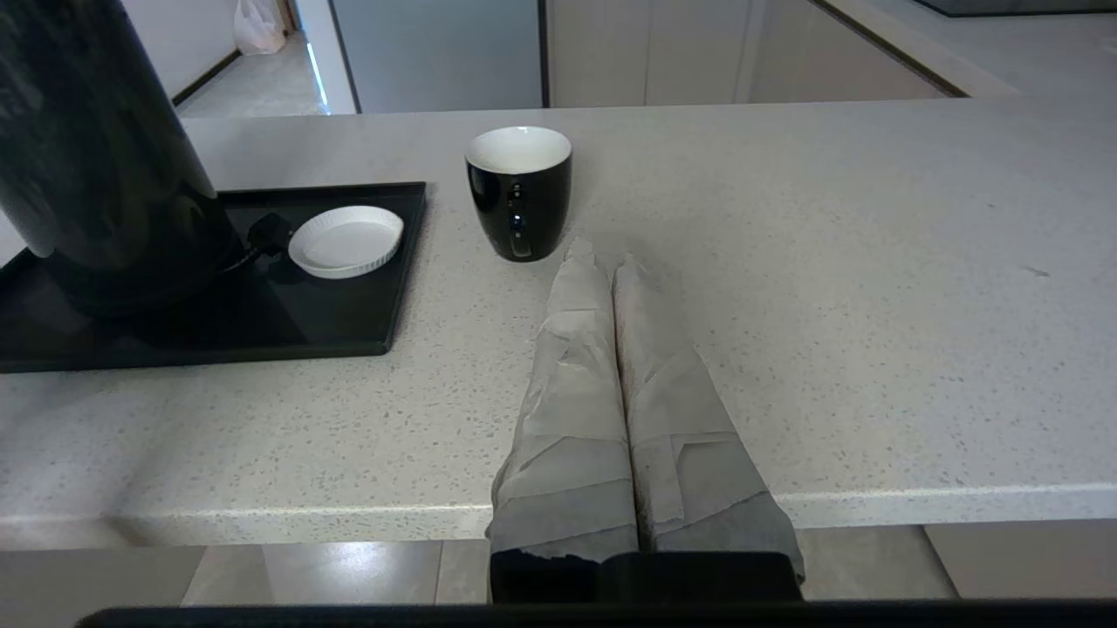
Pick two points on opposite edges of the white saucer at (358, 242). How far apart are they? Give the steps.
Real size ≈ 9.6 cm
Endpoints: (289, 242), (398, 242)
Size in pixels = 398 - 289 = 109 px
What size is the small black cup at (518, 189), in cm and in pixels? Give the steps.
Real size ≈ 12.2 cm
Endpoints: (518, 126), (518, 261)
Size in pixels = 261 - 126 = 135 px
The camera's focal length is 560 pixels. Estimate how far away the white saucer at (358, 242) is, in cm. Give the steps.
Distance from the camera = focal length × real size / size in pixels = 560 × 9.6 / 109 = 49.3 cm
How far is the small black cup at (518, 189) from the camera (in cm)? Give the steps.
Distance from the camera = focal length × real size / size in pixels = 560 × 12.2 / 135 = 50.6 cm
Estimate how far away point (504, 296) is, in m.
0.467
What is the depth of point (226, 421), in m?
0.374
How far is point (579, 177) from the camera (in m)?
0.616
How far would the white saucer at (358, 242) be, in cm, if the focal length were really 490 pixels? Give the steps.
Distance from the camera = focal length × real size / size in pixels = 490 × 9.6 / 109 = 43.2 cm
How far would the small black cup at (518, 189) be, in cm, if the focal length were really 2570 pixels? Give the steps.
Distance from the camera = focal length × real size / size in pixels = 2570 × 12.2 / 135 = 232.3 cm
